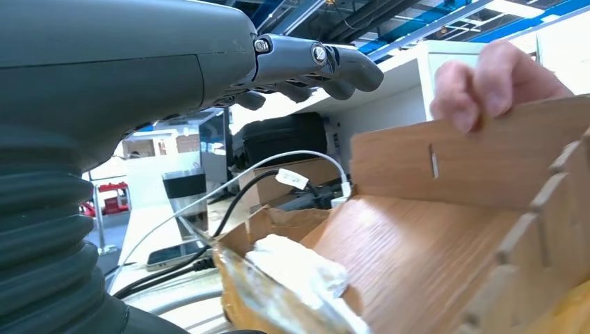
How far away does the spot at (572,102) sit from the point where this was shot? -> The depth is 15.0 centimetres.
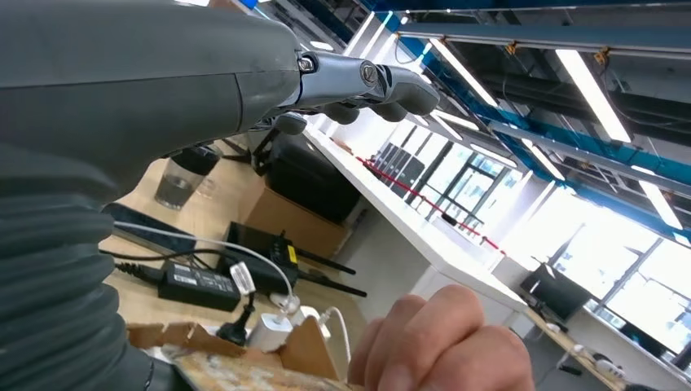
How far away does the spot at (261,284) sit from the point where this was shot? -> The depth is 59.4 centimetres.
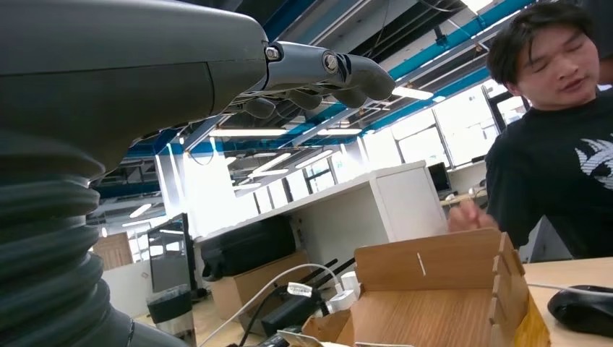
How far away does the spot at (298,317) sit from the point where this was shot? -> The depth is 56.1 centimetres.
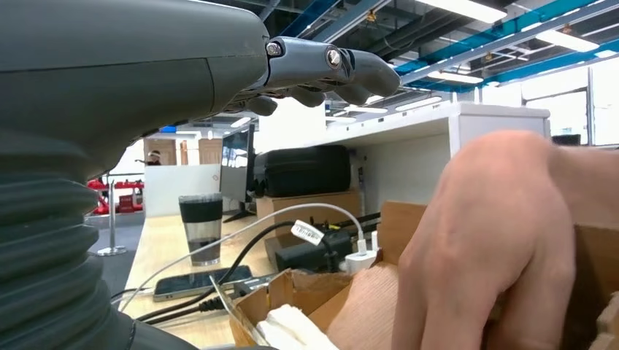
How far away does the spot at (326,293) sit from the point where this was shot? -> The depth is 27.4 centimetres.
